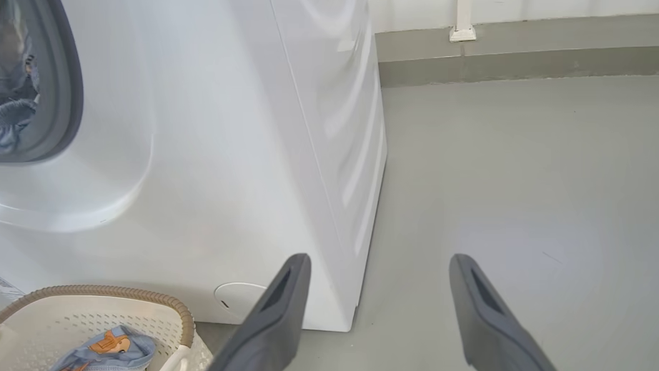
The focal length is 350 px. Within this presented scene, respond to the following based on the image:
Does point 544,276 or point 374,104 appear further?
point 374,104

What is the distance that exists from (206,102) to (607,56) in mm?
992

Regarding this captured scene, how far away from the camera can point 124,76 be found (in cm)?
26.2

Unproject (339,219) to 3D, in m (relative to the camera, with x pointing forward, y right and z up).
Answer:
(0.377, 0.010, -0.036)

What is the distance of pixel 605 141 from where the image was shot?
0.647 m

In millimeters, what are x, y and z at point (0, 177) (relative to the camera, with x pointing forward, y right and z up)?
(386, -338, 8)

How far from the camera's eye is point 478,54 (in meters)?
0.906

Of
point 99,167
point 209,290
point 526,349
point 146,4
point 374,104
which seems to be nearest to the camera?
point 526,349

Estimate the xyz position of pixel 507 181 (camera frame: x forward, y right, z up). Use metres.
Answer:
(0.620, 0.324, 0.008)

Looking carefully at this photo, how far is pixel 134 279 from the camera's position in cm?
43.9

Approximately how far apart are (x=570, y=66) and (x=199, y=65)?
958mm

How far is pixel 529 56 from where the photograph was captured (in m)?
0.872

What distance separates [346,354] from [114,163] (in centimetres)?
33.1

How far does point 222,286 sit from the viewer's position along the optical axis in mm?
411

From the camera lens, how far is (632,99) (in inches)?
28.96

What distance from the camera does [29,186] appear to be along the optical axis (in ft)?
1.262

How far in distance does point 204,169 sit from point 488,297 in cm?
24.6

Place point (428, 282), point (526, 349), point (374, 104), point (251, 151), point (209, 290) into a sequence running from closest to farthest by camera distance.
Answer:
point (526, 349)
point (251, 151)
point (209, 290)
point (428, 282)
point (374, 104)

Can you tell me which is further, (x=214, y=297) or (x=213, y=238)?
(x=214, y=297)

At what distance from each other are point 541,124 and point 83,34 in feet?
2.574

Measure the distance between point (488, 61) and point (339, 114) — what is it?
70.4cm

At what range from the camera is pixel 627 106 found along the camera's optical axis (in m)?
0.719

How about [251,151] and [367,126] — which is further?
[367,126]
